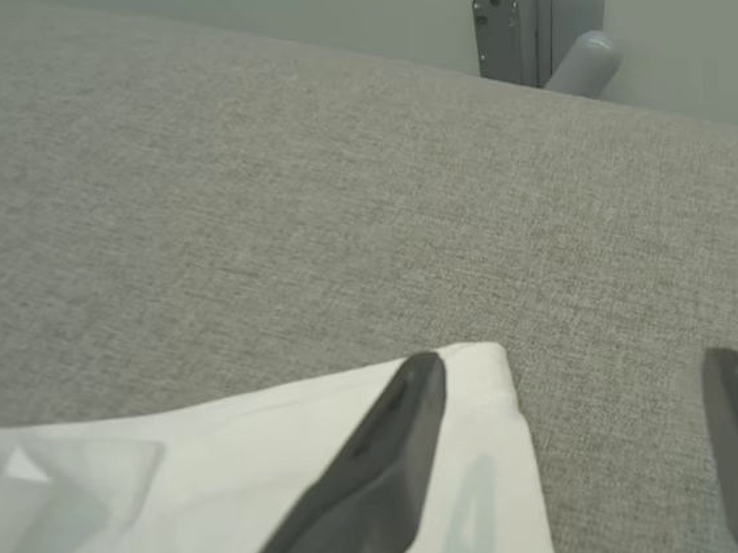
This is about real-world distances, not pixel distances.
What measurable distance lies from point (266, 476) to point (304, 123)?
125mm

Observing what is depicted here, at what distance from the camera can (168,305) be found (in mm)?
188

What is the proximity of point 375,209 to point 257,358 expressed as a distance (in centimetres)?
5.6

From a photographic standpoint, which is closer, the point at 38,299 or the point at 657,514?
the point at 657,514

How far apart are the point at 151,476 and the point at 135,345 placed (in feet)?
0.127

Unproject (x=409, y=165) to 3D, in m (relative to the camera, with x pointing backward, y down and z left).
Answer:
(-0.206, -0.034, -0.013)

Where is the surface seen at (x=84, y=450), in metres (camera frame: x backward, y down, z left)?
(-0.161, 0.039, 0.062)

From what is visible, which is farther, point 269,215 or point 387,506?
point 269,215

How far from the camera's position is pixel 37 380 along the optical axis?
0.181 m

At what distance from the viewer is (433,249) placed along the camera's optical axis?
0.181 metres

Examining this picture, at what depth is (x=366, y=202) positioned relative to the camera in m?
0.198

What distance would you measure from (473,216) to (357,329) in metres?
0.048

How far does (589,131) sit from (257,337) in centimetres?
12.0

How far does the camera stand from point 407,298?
0.563 ft

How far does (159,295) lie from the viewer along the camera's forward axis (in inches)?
7.50

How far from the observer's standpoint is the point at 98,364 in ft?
0.591

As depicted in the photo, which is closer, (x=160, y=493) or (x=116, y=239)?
(x=160, y=493)

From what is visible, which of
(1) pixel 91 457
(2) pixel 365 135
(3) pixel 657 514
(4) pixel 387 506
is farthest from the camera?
(2) pixel 365 135

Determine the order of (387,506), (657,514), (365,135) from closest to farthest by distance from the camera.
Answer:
(387,506), (657,514), (365,135)

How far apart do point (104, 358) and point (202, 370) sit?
0.027 metres

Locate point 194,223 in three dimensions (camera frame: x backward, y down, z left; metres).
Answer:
(-0.206, -0.015, 0.048)

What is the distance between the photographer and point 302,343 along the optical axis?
17.0cm

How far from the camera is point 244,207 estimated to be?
206mm
